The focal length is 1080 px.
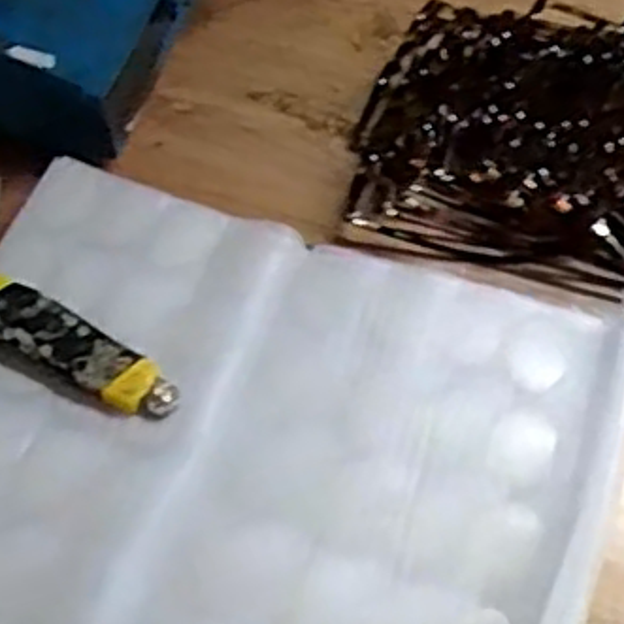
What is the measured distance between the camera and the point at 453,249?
71.3cm

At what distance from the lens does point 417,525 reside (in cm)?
55.1

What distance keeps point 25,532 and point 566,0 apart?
1.848 ft

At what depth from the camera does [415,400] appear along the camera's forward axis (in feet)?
1.912

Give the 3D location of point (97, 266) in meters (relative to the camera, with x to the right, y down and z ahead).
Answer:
(-0.129, -0.027, 0.643)

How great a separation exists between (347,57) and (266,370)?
0.297 m

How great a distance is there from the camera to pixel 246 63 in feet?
2.612

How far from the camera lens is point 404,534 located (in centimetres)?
54.7

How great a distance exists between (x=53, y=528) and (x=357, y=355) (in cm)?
18.4

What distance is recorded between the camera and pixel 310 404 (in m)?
0.588

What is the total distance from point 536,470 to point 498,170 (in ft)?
0.693

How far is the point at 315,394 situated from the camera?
0.591 meters

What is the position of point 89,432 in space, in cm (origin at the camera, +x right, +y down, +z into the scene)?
(-12.0, 6.5, 58.4)

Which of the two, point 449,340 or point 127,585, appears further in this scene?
point 449,340

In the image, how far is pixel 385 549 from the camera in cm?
54.3

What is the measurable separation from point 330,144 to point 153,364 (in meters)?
0.232

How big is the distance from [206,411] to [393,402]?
0.332ft

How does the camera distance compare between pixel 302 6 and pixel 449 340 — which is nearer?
pixel 449 340

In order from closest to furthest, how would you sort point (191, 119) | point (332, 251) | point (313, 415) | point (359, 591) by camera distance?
point (359, 591), point (313, 415), point (332, 251), point (191, 119)

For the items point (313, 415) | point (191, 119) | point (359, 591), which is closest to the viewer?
point (359, 591)

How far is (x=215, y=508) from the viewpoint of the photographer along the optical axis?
22.09 inches

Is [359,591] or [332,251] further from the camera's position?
[332,251]

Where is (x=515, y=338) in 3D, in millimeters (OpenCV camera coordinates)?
(112, 14, 597)
